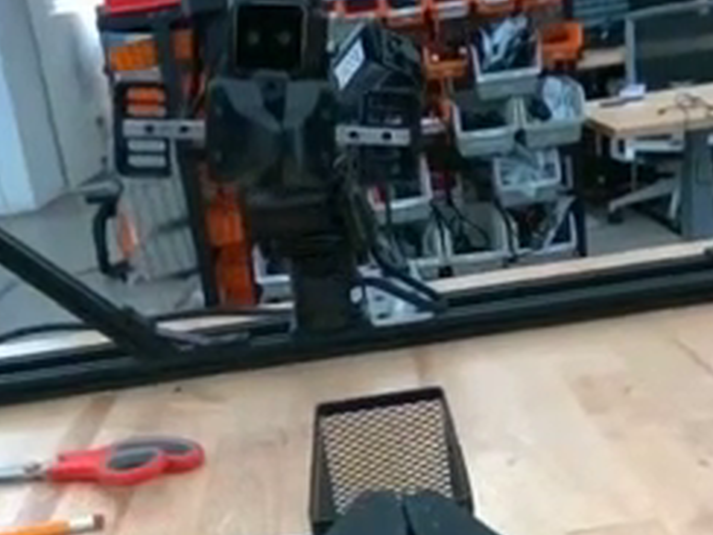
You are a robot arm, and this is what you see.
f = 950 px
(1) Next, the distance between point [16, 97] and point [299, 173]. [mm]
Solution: 4691mm
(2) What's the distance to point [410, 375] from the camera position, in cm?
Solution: 68.9cm
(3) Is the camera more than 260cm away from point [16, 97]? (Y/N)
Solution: Y
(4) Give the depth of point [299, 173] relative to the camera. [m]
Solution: 0.552m
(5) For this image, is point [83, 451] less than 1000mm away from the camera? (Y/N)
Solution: Y
